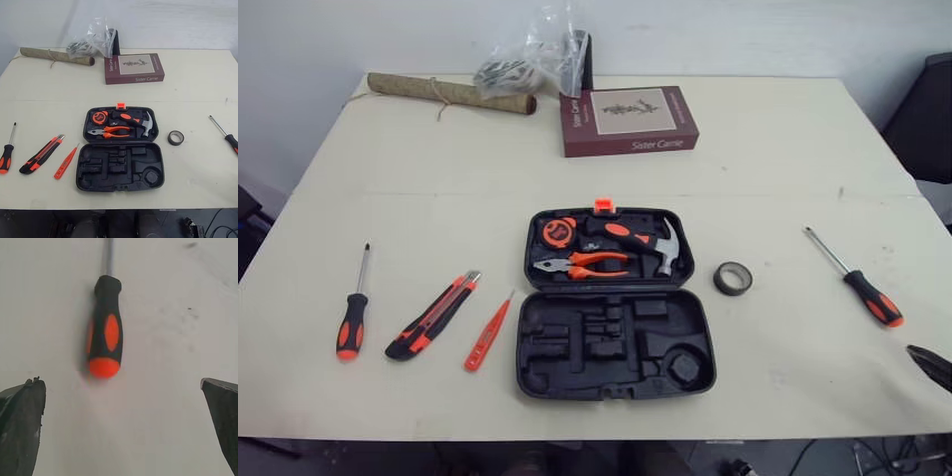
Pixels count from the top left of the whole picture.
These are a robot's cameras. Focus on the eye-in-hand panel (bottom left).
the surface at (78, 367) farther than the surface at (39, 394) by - 7 centimeters.
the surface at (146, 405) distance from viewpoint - 17 centimeters.
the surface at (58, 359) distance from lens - 16 centimeters.
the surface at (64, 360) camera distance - 16 centimeters.
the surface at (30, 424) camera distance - 8 centimeters.
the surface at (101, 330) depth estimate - 17 centimeters.
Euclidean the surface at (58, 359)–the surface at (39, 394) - 7 centimeters.
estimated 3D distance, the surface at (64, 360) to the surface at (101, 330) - 3 centimeters.
